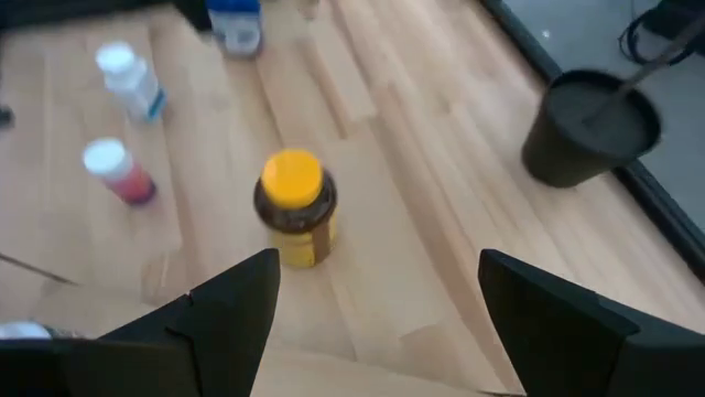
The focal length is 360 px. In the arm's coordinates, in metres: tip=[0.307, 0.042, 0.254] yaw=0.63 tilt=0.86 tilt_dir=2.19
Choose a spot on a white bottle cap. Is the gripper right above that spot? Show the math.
White bottle cap: pixel (106, 154)
Where the gripper would land: (356, 353)
Gap right in the picture ≈ -0.245 m
Gap up in the picture ≈ 0.166 m
Picture right, in the arm's axes = (cos(yaw), sin(yaw)) = (cos(0.63), sin(0.63)) = (0.808, 0.589)
Picture up, in the arm's axes = (-sin(yaw), cos(yaw)) = (-0.589, 0.808)
Move = gap right × picture right + gap up × picture up = -0.245 × (0.808, 0.589) + 0.166 × (-0.589, 0.808) = (-0.296, -0.010) m
New position = tip + move = (0.307, 0.042) + (-0.296, -0.010) = (0.011, 0.032) m
Distance to move = √((-0.296)² + (-0.010)²) = 0.296 m
Lined up (within 0.02 m)? 0.296 ≥ 0.02, so no
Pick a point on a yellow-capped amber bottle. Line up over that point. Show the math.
Yellow-capped amber bottle: pixel (294, 189)
Where the gripper would land: (356, 353)
Gap right in the picture ≈ -0.051 m
Gap up in the picture ≈ 0.102 m
Picture right, in the arm's axes = (cos(yaw), sin(yaw)) = (cos(0.63), sin(0.63)) = (0.808, 0.589)
Picture up, in the arm's axes = (-sin(yaw), cos(yaw)) = (-0.589, 0.808)
Move = gap right × picture right + gap up × picture up = -0.051 × (0.808, 0.589) + 0.102 × (-0.589, 0.808) = (-0.101, 0.052) m
New position = tip + move = (0.307, 0.042) + (-0.101, 0.052) = (0.206, 0.094) m
Distance to move = √((-0.101)² + 0.052²) = 0.114 m
Lined up before the move (within 0.02 m)? 0.114 ≥ 0.02, so no
